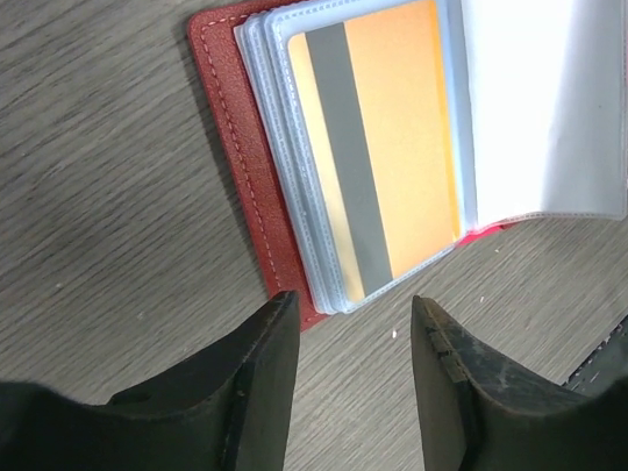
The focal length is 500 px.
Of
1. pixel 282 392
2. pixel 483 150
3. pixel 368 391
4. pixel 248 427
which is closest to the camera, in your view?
pixel 248 427

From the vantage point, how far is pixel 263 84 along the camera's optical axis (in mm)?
134

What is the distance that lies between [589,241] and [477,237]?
8.7 centimetres

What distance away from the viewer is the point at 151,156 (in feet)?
0.458

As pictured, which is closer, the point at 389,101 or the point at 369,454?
the point at 389,101

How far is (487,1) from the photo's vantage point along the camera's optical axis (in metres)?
0.158

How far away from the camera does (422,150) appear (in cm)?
16.4

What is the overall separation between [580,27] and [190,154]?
0.135 meters

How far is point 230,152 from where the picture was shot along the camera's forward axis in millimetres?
147

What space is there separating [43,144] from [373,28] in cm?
9.1

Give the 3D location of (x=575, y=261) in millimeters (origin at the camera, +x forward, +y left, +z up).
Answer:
(252, -138, -14)

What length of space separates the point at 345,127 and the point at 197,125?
42 mm

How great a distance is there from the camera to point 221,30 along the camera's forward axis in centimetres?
13.5

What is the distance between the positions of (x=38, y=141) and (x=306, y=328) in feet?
0.327

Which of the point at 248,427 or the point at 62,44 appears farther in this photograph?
the point at 62,44

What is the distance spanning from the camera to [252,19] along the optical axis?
129 millimetres

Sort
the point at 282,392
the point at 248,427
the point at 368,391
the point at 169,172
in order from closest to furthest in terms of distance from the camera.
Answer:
1. the point at 248,427
2. the point at 282,392
3. the point at 169,172
4. the point at 368,391

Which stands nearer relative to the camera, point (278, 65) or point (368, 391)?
point (278, 65)

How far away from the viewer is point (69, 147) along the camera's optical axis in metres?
0.130

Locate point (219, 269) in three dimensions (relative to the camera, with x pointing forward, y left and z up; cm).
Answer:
(15.9, 2.9, -1.1)

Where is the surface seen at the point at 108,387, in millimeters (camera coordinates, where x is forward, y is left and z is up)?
(155, 61, -45)

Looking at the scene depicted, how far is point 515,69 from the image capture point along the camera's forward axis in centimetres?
16.6

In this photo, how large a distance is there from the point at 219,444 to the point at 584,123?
0.172 metres
